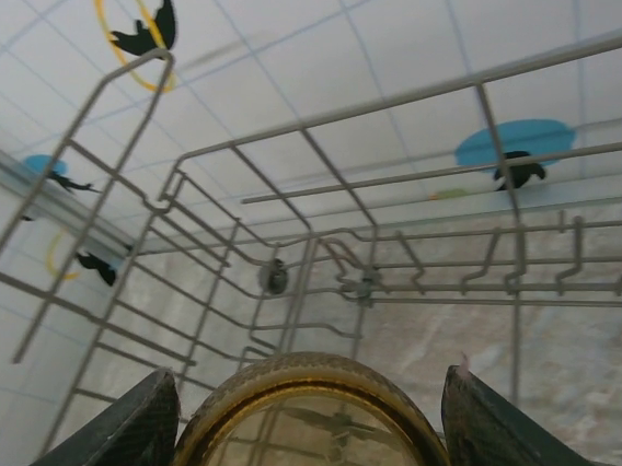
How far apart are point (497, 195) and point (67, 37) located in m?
0.396

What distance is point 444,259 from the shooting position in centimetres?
36.1

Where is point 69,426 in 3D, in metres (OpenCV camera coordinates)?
(-0.286, 0.229, 0.494)

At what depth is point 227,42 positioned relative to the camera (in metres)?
0.322

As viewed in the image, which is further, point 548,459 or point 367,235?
point 367,235

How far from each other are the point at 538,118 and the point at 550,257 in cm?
10.4

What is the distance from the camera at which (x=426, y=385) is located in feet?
0.270

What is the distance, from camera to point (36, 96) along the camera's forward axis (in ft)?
1.391

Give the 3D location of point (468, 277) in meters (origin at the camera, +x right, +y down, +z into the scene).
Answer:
(0.121, 0.034, 0.332)

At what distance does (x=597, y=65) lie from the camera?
0.278 meters

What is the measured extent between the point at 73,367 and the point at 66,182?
26.5cm

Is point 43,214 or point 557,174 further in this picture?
point 43,214

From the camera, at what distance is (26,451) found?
543 mm

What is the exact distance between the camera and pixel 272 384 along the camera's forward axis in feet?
0.255

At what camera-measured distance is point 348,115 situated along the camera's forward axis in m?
0.263

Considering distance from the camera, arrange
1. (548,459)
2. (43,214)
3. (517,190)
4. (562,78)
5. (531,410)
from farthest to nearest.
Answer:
1. (43,214)
2. (517,190)
3. (562,78)
4. (531,410)
5. (548,459)

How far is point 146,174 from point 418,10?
1.176 feet

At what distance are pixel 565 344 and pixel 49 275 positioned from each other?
61.7 centimetres

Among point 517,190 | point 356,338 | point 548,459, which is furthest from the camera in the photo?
point 517,190

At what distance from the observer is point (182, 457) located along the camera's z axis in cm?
7.9

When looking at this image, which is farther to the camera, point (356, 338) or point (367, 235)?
point (367, 235)

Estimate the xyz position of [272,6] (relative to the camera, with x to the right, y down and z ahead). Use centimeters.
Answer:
(-2.7, -15.5, 29.0)

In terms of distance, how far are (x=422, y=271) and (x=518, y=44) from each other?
0.177 meters
